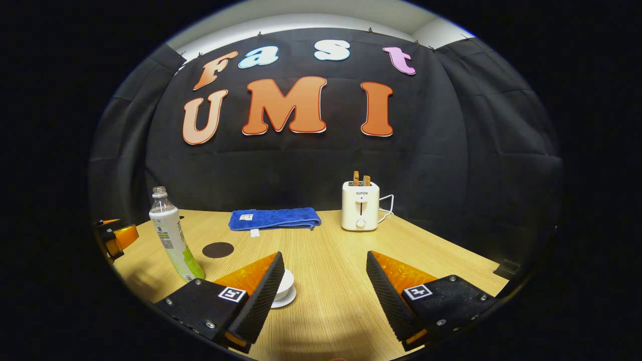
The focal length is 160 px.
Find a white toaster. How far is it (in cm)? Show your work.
Location: (360, 211)
Edges: (342, 205), (379, 206)
Size in the image = sqrt((379 - 342)**2 + (206 - 205)**2) = 37 px
True size ~ 12.7 cm
Depth = focal length * true size / size in the image = 160 * 12.7 / 37 = 54.9 cm
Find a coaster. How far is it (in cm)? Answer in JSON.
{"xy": [218, 249], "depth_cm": 34.6}
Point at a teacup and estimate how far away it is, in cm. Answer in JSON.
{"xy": [285, 287], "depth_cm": 18.9}
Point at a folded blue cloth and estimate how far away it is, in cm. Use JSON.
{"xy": [273, 219], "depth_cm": 58.1}
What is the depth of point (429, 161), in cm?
70.7
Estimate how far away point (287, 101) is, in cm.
63.5
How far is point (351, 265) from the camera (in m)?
0.326
